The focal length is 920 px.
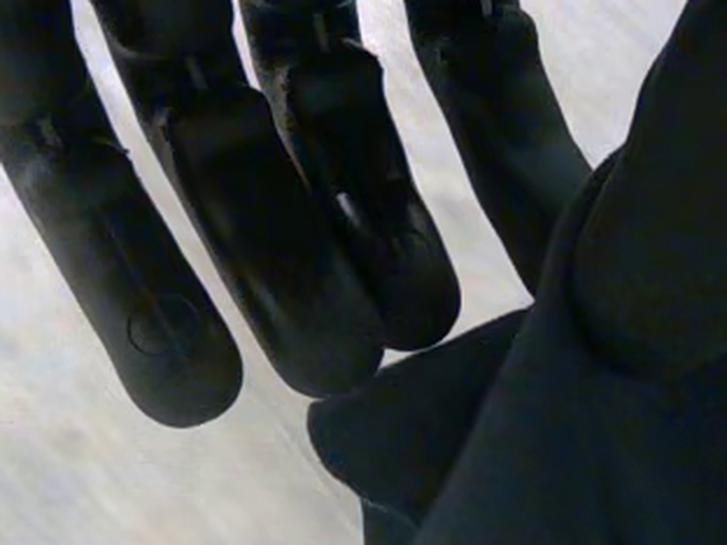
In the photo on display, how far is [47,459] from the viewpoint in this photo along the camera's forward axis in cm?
63.2

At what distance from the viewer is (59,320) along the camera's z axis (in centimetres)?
67.0

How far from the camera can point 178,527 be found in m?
0.63

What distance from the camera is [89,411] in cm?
64.9

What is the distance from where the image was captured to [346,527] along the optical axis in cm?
64.6

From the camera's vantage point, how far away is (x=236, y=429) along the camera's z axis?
2.165ft

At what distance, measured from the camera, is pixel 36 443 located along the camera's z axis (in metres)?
0.64

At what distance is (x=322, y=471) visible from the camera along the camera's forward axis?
0.66 metres

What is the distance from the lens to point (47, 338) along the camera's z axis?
0.66m
